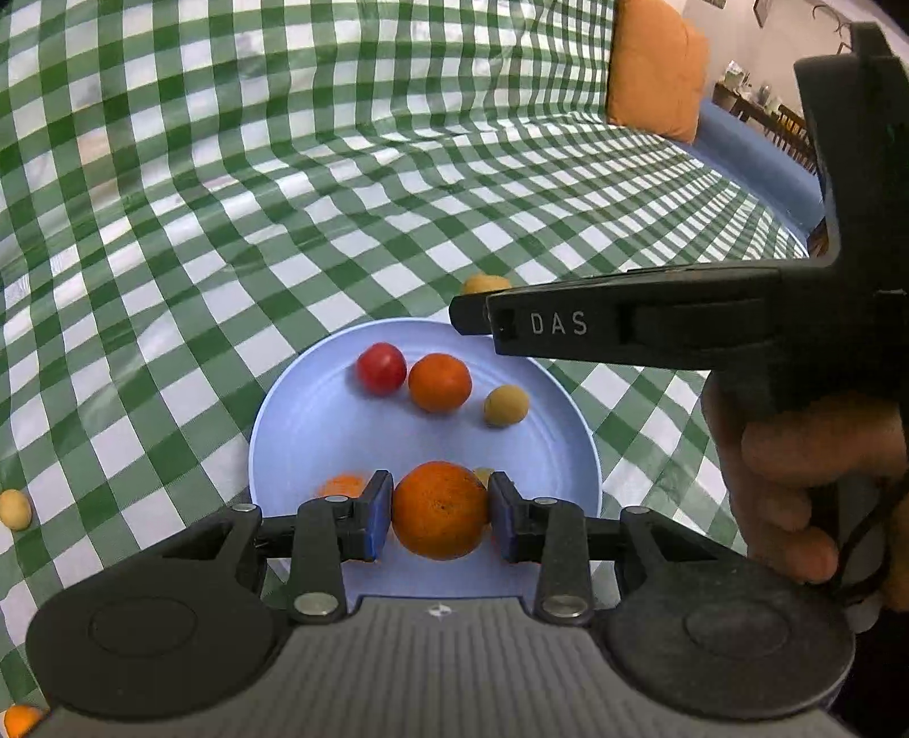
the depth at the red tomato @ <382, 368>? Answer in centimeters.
24.9 cm
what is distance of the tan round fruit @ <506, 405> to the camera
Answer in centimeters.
25.7 cm
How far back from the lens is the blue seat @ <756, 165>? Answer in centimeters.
90.5 cm
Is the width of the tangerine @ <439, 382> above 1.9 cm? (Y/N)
Y
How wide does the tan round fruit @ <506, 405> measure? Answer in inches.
1.1 in
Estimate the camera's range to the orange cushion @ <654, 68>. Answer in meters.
0.758 m
